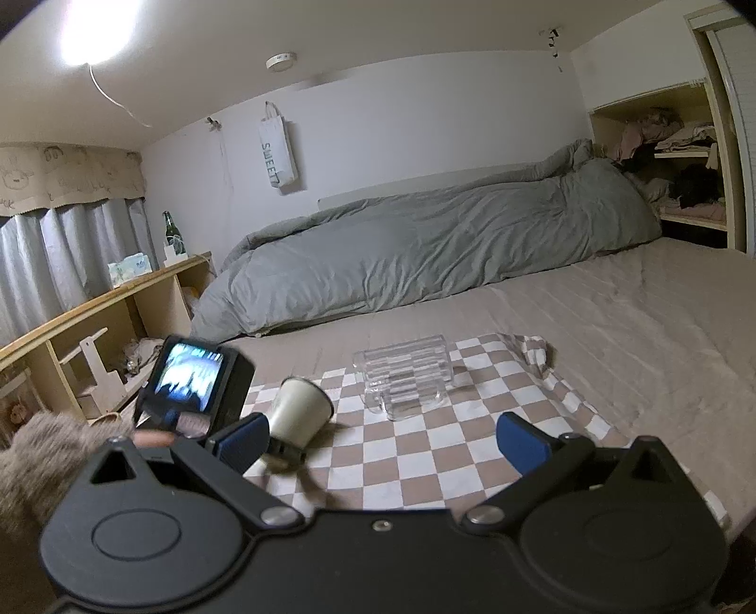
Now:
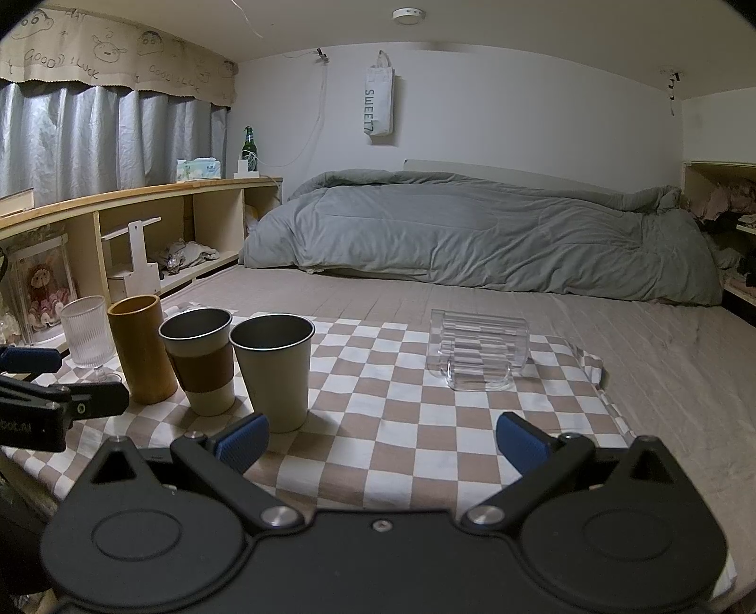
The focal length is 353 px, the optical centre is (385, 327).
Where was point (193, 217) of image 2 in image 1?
[139, 314]
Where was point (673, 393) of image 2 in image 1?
[625, 346]
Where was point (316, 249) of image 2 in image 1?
[257, 313]
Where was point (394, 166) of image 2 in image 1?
[310, 210]
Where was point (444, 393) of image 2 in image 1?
[384, 427]
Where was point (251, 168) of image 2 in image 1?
[178, 251]
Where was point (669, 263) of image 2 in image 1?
[597, 215]
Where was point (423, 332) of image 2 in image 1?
[359, 372]
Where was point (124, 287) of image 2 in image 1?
[93, 401]
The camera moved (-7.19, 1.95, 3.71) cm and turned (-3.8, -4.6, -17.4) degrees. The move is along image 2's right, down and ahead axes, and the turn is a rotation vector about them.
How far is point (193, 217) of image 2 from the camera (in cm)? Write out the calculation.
Match in image 1: (139, 314)
Lens distortion: too large to triangulate
Depth ≈ 125.1 cm
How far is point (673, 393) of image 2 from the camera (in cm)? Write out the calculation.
Match in image 1: (625, 346)
Lens distortion: too large to triangulate
Depth ≈ 51.5 cm
